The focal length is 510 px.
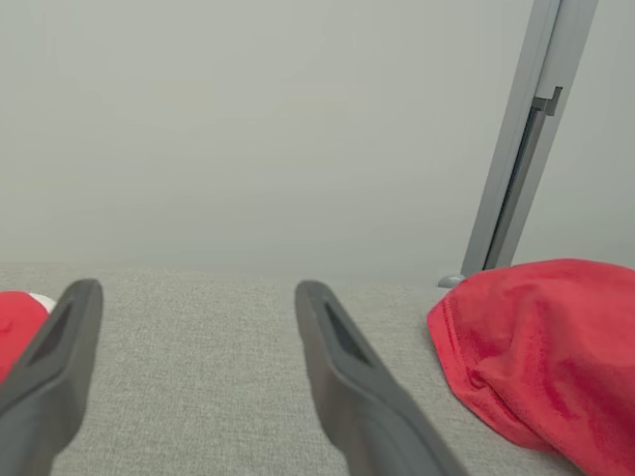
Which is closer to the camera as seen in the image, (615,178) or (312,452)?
(312,452)

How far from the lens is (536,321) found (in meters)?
0.32

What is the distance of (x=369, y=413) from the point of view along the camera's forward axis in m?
0.08

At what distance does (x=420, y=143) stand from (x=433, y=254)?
16.0 cm

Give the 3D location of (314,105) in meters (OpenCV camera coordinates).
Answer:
(-0.005, -0.167, 0.662)

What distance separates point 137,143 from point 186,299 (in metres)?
0.35

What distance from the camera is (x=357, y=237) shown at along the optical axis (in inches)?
29.04

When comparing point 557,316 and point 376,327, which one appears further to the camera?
point 376,327

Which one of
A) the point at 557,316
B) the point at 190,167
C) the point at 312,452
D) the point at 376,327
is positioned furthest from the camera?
the point at 190,167

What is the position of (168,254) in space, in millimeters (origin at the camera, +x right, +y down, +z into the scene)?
(-217, 24, 729)

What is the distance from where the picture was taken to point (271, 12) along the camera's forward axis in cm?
61.6

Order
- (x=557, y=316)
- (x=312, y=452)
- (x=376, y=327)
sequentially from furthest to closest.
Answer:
(x=376, y=327) > (x=557, y=316) > (x=312, y=452)

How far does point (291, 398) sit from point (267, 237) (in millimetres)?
453

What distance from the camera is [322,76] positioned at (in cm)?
65.0

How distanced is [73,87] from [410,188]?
464mm

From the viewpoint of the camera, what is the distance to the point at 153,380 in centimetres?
28.6

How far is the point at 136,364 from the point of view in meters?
0.30

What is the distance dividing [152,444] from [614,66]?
26.62 inches

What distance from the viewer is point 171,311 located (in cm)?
36.4

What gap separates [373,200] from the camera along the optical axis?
718 millimetres

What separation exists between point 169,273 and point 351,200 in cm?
34.0

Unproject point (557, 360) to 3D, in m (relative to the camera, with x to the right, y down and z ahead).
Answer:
(0.121, 0.064, 0.286)

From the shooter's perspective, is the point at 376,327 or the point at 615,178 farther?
the point at 615,178
